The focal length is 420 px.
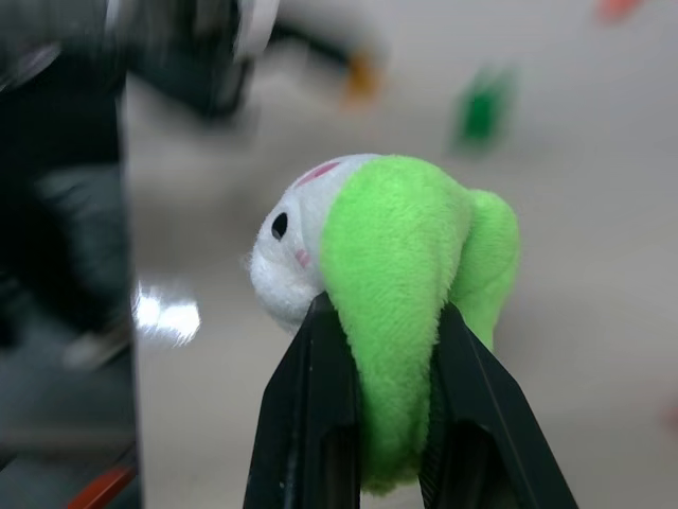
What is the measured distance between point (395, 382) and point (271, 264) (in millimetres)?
55

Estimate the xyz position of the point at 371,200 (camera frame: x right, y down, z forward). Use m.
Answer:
(0.007, -0.010, 0.078)

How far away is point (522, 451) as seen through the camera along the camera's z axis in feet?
0.19

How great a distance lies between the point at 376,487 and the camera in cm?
7.0

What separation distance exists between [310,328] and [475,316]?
0.05 metres

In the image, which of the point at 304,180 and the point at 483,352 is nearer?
the point at 483,352

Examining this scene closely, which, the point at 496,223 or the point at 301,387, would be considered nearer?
the point at 301,387

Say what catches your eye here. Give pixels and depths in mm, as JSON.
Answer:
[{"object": "plush toy", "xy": [386, 309], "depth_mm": 68}]

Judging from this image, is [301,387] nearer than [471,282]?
Yes

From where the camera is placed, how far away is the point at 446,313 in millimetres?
77

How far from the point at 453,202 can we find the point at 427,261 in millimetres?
20

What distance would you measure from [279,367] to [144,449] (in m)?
0.16

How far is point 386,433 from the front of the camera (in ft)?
0.21

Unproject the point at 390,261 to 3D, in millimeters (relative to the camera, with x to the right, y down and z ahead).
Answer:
(9, 1, 70)

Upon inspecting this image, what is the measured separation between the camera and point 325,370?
63mm

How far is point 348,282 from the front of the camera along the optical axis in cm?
7.3

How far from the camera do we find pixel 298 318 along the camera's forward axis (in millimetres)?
105

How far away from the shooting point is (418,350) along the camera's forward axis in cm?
6.6
